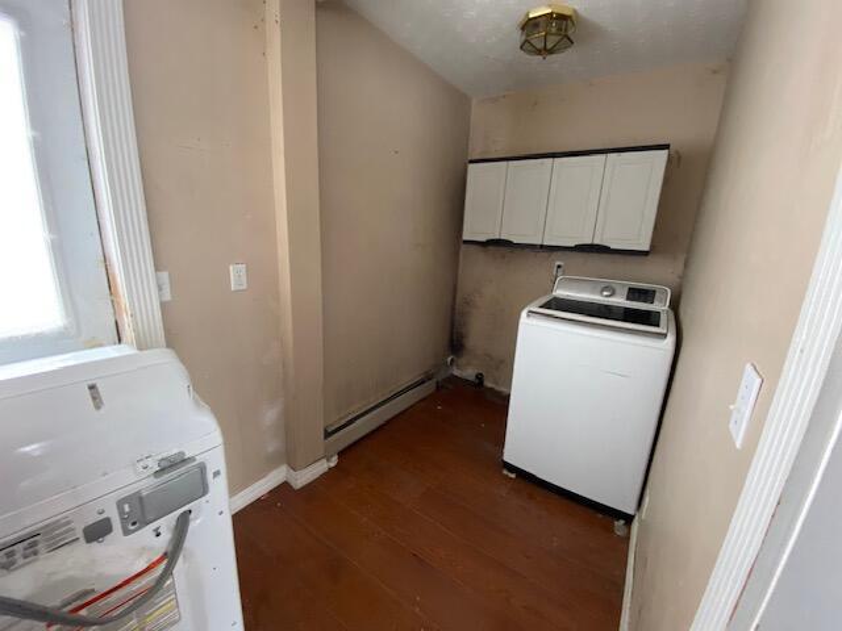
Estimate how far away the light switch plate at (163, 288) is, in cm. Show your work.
Edge pixels: (162, 270), (166, 302)
Actual size ~ 11.8 cm
Size in the image = sqrt((166 - 162)**2 + (302 - 270)**2) = 32 px
Focal length ~ 340 px
Depth = focal length * actual size / size in the image = 340 * 11.8 / 32 = 125.4 cm
